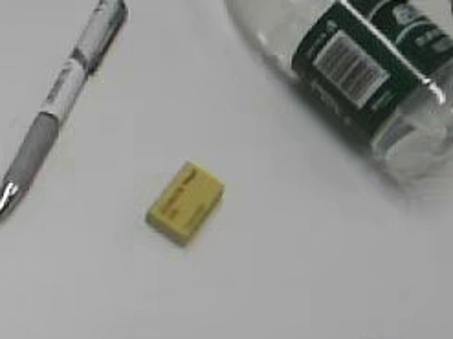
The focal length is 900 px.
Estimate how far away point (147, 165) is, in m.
0.414
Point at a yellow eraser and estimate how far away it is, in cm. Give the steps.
Position in the image: (193, 193)
Endpoints: (167, 189), (206, 218)
Size in pixels = √((206 - 167)² + (218 - 189)²) = 49 px
Actual size ≈ 2.2 cm
Distance from the camera = focal length · actual size / size in pixels = 900 · 2.2 / 49 = 40.4 cm
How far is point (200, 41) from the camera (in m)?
0.452
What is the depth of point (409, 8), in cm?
40.4
